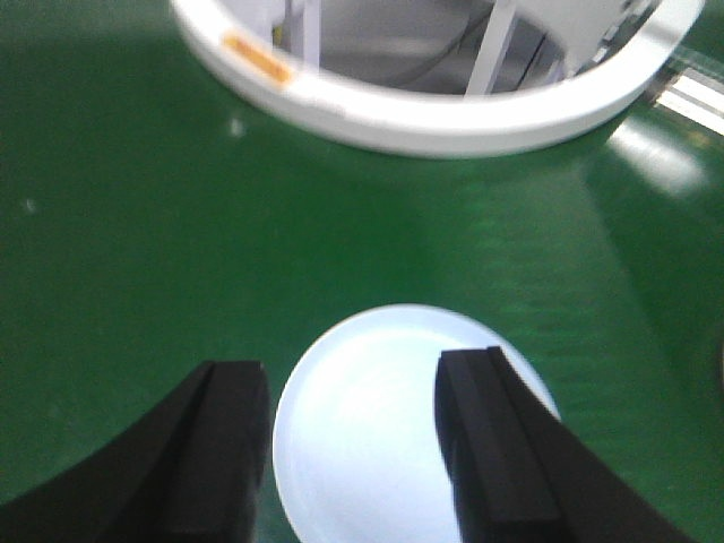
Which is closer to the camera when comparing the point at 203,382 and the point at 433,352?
the point at 203,382

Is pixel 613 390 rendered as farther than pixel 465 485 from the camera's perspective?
Yes

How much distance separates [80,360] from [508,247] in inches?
13.26

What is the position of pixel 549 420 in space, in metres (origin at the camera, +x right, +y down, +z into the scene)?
(0.033, 0.028, 0.093)

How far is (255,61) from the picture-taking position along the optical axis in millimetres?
509

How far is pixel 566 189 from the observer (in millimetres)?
503

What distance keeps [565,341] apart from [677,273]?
0.405 ft

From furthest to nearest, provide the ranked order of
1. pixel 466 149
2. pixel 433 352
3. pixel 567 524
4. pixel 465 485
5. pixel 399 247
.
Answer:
1. pixel 466 149
2. pixel 399 247
3. pixel 433 352
4. pixel 465 485
5. pixel 567 524

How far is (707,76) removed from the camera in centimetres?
59.9

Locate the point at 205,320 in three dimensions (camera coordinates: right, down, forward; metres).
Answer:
(-0.108, 0.053, 0.413)

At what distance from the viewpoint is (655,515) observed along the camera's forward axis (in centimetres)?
7.0

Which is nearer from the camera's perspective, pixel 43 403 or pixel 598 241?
pixel 43 403

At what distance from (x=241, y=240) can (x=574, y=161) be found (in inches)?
12.26

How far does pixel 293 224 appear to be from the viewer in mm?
463

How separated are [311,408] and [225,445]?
301 mm

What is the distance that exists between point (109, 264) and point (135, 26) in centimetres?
28.5

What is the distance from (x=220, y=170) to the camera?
1.600 feet

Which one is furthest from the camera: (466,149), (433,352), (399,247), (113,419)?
(466,149)

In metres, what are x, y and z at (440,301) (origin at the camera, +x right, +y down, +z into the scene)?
(0.069, 0.041, 0.435)

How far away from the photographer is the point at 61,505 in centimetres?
6.8

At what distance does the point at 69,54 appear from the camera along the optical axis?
55.1 centimetres

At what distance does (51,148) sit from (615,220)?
0.493 m

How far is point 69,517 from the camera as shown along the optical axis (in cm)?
6.5
